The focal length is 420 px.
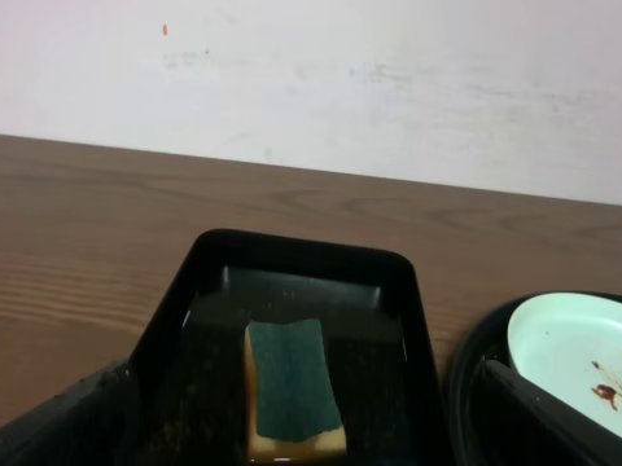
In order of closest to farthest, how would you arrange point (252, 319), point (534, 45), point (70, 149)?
point (252, 319), point (534, 45), point (70, 149)

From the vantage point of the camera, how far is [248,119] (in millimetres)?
571

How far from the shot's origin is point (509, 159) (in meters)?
0.591

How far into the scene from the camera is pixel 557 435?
0.231ft

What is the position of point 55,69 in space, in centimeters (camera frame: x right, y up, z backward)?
(-33.6, 21.5, -54.3)

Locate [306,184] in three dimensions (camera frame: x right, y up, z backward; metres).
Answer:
(-0.006, 0.065, -0.563)

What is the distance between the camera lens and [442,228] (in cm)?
50.5

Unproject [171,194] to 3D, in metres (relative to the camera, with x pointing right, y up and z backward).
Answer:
(-0.166, 0.045, -0.497)

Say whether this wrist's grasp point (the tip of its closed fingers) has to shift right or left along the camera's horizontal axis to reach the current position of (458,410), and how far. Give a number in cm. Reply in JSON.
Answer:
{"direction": "right", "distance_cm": 9.3}

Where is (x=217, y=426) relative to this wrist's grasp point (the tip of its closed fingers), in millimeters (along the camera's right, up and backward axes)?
(-54, -83, -156)

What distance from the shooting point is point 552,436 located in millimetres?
72

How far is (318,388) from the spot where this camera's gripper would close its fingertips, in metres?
0.168

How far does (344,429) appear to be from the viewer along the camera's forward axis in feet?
0.856

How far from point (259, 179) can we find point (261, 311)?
0.261 metres

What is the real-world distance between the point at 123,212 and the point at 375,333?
29.6cm

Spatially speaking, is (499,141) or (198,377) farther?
(499,141)

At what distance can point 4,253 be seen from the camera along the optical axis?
0.371 metres

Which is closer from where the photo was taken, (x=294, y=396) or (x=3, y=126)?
(x=294, y=396)

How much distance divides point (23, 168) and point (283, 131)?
0.330 meters

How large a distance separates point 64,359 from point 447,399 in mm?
258

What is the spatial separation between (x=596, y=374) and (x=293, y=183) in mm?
384

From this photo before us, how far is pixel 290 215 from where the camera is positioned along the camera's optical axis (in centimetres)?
48.7

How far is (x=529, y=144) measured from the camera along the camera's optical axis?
578 millimetres

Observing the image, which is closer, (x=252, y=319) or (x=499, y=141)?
(x=252, y=319)

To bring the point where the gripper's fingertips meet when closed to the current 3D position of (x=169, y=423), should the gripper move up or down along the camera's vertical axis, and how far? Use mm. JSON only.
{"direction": "down", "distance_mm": 80}

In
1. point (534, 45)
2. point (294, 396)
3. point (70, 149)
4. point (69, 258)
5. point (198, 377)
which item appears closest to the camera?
point (294, 396)

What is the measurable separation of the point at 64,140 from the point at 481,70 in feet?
1.893
